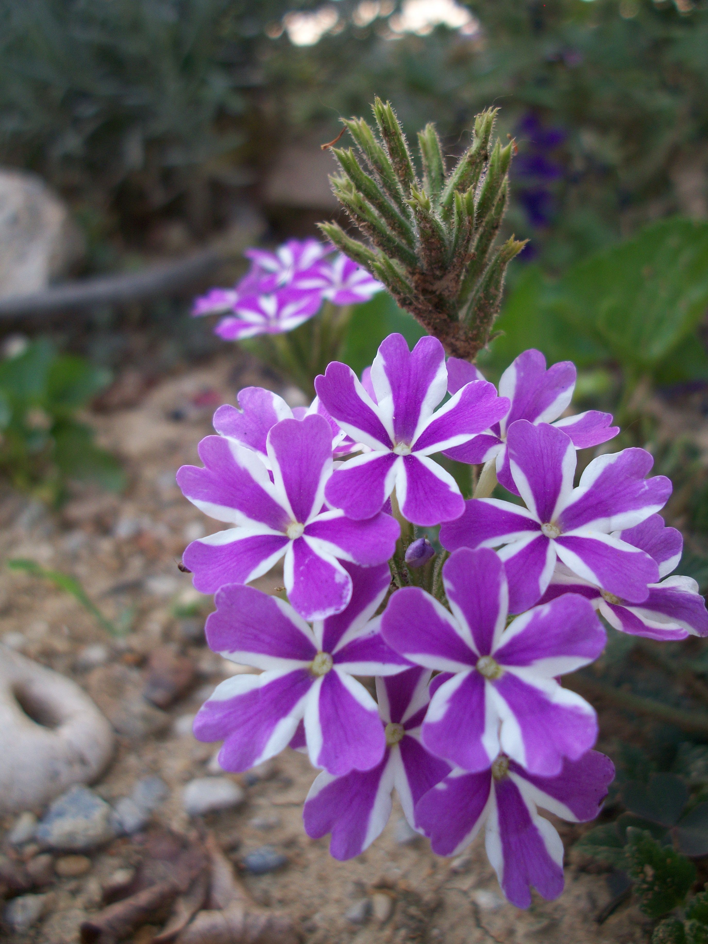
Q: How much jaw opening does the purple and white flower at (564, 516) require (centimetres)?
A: 2.4
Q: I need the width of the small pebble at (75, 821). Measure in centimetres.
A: 1.2
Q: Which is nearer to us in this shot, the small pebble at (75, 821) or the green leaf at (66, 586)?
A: small pebble
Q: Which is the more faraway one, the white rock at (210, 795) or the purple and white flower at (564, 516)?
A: white rock
